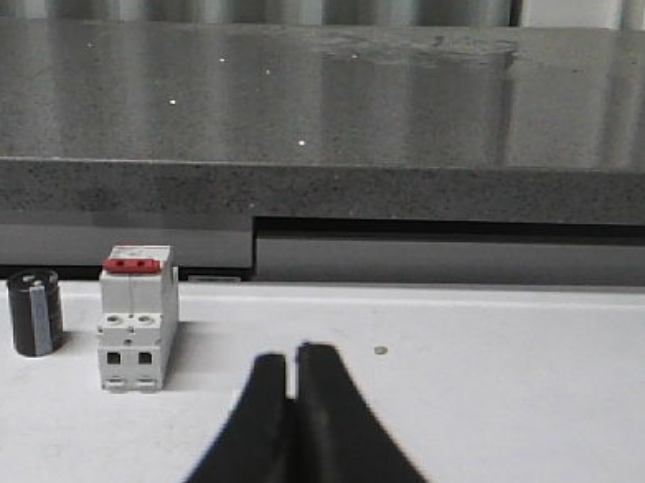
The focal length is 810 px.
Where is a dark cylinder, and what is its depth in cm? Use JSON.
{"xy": [33, 287], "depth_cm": 47.6}
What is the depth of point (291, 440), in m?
0.09
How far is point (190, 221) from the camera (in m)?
0.57
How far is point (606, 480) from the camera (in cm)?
39.8
